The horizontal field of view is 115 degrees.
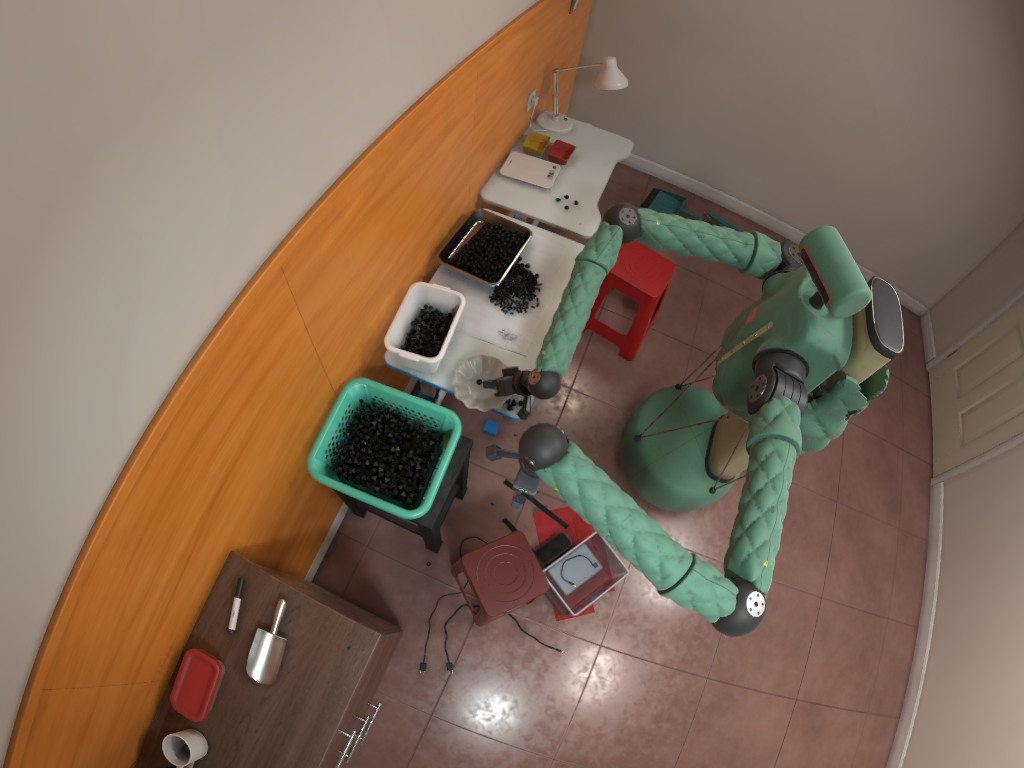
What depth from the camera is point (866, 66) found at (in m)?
1.780

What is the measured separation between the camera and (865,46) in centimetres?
169.7

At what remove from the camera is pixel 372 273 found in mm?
1294

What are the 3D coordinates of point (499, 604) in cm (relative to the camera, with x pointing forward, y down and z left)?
(138.3, 64.1, 3.6)

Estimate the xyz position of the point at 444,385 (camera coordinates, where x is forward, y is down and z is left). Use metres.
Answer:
(1.491, 0.004, 0.199)

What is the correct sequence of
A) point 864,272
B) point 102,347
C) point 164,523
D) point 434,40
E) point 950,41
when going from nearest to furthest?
point 102,347 → point 164,523 → point 434,40 → point 950,41 → point 864,272

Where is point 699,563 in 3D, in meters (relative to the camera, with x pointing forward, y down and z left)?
(0.831, 0.322, -0.336)

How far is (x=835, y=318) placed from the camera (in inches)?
43.13

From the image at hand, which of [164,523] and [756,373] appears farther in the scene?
[756,373]

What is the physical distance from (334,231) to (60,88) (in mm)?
708

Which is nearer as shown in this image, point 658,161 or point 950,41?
point 950,41

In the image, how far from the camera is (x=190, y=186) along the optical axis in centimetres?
57.8

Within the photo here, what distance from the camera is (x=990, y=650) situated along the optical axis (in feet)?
4.298

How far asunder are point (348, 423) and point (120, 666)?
0.888m

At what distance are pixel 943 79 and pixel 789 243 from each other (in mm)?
1781

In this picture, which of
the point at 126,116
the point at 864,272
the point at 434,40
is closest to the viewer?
the point at 126,116

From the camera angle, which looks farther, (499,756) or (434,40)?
(499,756)

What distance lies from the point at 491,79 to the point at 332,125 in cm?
83.4

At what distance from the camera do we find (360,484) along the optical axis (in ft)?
4.208

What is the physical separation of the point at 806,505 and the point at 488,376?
169.5 cm

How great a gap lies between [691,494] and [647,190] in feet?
6.388

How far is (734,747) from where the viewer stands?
157.8 cm

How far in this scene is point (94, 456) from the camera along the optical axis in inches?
22.26
